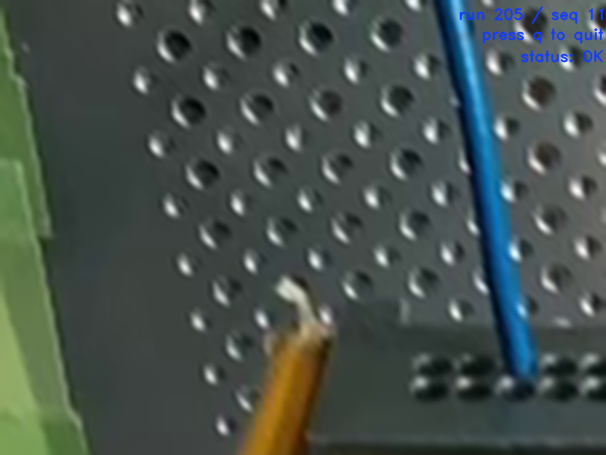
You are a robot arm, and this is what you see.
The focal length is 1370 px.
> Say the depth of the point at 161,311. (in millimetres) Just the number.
436
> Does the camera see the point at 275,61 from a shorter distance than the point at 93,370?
yep
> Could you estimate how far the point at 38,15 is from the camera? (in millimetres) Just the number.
395
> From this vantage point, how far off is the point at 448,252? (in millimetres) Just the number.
408
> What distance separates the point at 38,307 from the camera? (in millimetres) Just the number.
444
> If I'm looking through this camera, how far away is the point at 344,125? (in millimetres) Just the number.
392
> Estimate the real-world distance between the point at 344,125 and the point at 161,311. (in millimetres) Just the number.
89
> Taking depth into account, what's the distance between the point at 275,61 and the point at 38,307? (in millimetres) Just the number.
116
